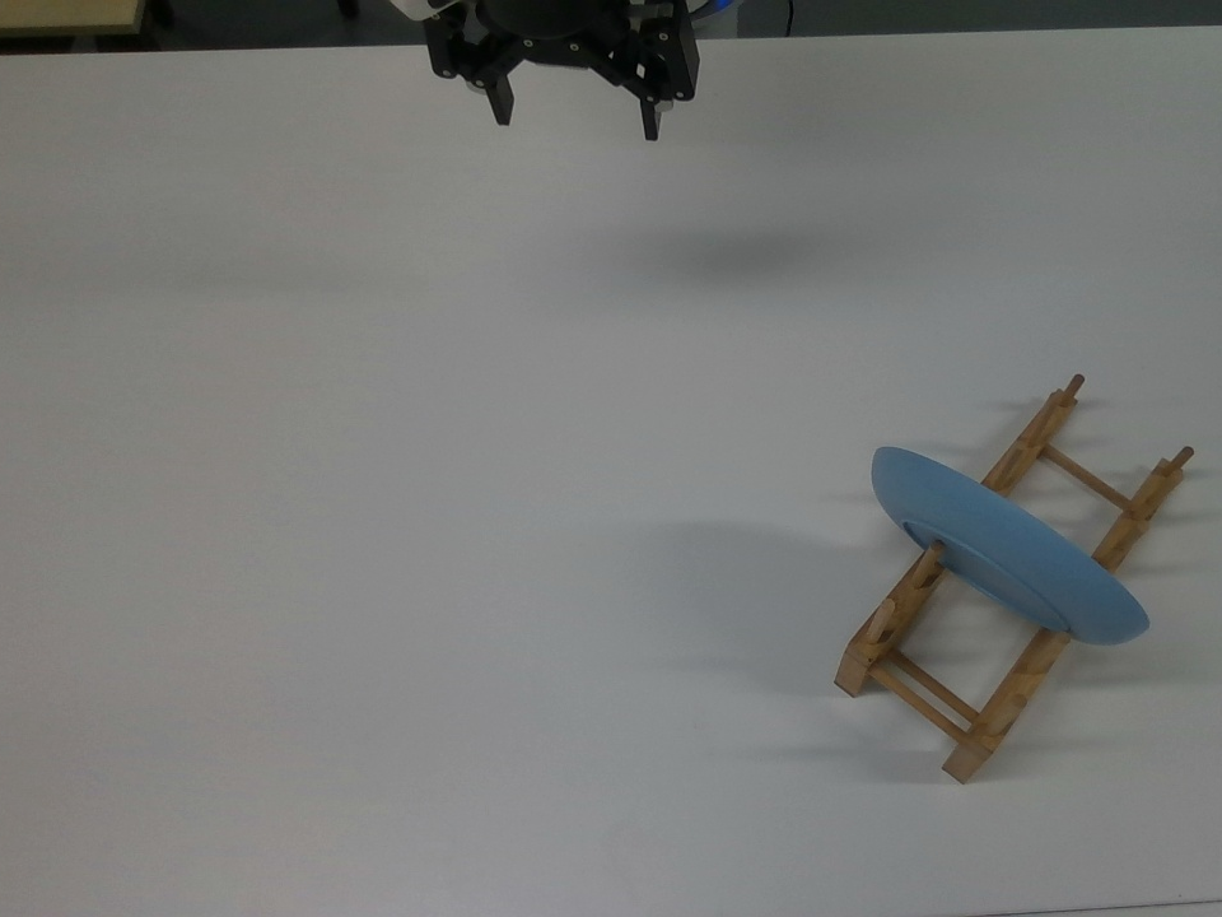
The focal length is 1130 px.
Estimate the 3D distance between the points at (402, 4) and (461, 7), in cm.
11.8
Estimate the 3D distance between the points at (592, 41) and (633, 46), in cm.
3.4
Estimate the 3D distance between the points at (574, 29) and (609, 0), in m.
0.025
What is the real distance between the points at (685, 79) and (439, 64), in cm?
14.3
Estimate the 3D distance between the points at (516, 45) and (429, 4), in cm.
10.7
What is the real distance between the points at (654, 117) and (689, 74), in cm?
4.1
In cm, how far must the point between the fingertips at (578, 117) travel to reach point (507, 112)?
4.4
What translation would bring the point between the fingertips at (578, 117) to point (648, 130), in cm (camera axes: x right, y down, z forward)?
4.5, 1.2, -1.5
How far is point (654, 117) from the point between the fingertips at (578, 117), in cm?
5.4
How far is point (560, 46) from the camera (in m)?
0.628
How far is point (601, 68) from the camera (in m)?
0.632
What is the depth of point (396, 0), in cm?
50.7
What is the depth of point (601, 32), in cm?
61.4
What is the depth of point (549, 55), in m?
0.637
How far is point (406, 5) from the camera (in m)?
0.508
